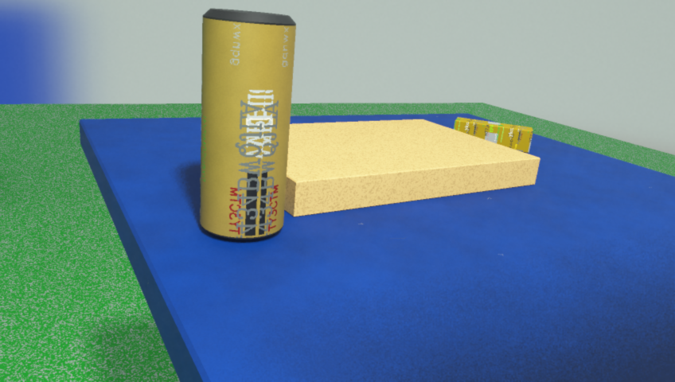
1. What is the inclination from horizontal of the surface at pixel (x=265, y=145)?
approximately 90 deg
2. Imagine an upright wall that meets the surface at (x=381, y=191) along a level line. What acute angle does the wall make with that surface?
approximately 0 deg
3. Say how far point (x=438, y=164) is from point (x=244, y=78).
approximately 20.6 centimetres
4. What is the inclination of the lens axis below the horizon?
approximately 18 deg
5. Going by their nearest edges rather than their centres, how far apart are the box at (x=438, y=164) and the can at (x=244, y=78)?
approximately 1.5 centimetres
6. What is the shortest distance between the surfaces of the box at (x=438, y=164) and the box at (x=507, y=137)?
approximately 4.2 centimetres
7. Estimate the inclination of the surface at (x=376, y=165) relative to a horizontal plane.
approximately 0 deg
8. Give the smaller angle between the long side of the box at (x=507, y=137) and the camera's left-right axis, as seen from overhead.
approximately 17 deg
